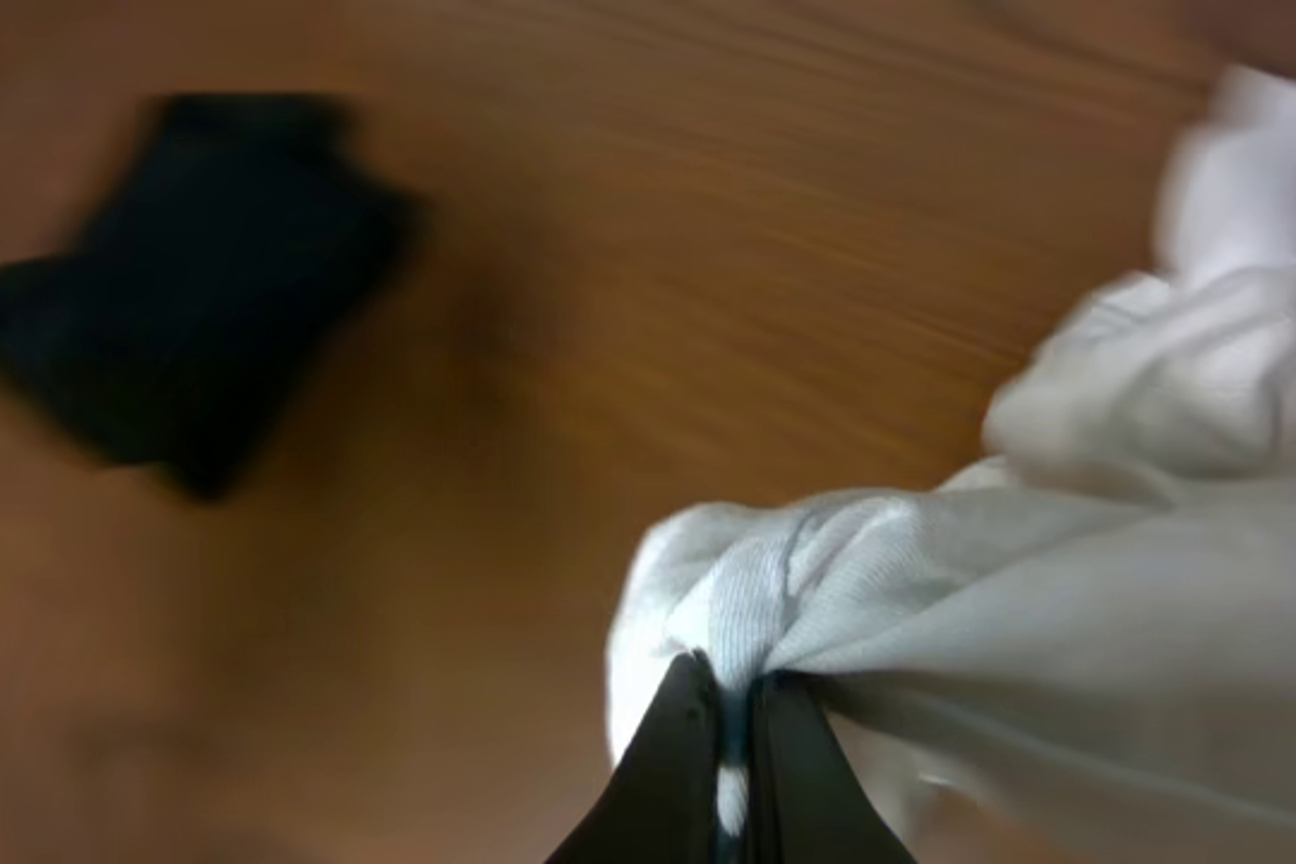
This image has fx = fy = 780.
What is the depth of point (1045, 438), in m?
0.24
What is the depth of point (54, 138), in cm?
54.9
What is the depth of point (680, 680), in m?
0.08
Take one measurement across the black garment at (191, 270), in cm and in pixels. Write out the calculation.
Real size ≈ 21.1 cm
Opposite edges: (71, 433), (320, 98)
Size in pixels = √((320 − 71)² + (433 − 98)²) = 417 px
